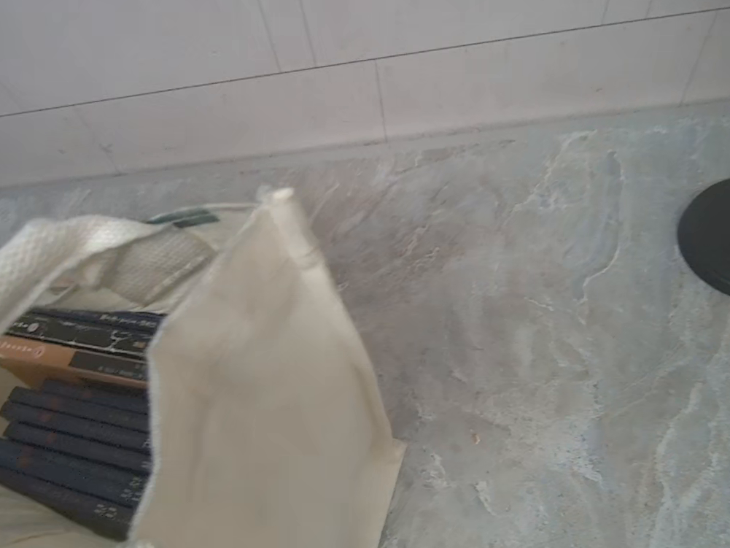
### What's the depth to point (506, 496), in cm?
33.0 centimeters

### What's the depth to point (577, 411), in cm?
35.4 centimeters

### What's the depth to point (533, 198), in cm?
47.8 centimeters

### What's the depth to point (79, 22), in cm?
50.0 centimeters

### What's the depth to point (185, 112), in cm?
56.4 centimeters

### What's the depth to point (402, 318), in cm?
43.1 centimeters

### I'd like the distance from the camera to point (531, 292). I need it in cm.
42.1 centimeters

